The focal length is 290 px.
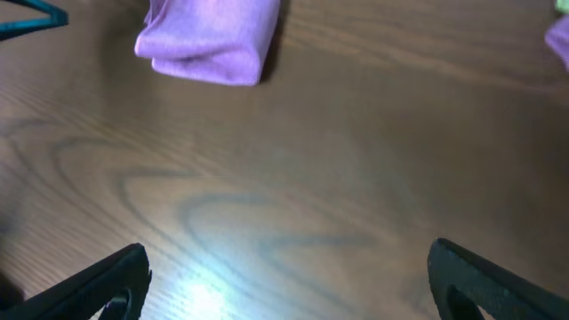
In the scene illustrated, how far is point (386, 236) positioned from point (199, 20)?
0.303m

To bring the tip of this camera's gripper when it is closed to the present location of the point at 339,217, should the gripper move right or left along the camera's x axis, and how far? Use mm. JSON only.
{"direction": "right", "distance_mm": 55}

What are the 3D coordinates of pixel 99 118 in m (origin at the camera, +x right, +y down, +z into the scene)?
(-0.235, -0.051, 0.367)

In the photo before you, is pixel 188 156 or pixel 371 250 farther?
pixel 188 156

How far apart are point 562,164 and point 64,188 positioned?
52.0 cm

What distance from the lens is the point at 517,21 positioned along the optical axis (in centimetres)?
29.5

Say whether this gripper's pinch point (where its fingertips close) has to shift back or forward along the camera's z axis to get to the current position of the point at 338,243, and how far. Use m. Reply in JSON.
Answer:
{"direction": "forward", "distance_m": 0.174}

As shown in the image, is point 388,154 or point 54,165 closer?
point 388,154

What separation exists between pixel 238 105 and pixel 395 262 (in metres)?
0.228

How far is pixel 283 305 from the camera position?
0.262 metres

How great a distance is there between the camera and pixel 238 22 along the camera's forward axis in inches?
12.10

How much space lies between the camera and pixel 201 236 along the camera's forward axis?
11.68 inches

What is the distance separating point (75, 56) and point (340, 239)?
1.436 feet

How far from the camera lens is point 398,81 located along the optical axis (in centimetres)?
30.3

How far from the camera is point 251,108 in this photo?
1.075ft

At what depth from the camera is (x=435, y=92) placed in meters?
0.292

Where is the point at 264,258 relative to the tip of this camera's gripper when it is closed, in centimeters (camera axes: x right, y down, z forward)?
(-1.7, 6.1, 18.3)

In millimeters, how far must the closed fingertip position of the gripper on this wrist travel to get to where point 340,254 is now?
186

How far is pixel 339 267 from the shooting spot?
262 mm

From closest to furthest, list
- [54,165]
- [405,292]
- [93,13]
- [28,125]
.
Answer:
[405,292]
[54,165]
[28,125]
[93,13]

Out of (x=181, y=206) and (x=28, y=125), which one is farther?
(x=28, y=125)

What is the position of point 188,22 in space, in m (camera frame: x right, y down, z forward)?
(-0.106, -0.156, 0.328)

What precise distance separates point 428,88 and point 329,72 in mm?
104

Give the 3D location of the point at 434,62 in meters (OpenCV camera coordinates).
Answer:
(0.160, -0.101, 0.300)

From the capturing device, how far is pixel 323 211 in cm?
27.9

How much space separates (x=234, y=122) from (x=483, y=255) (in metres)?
0.270

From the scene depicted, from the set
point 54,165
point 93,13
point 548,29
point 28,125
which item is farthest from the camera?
point 93,13
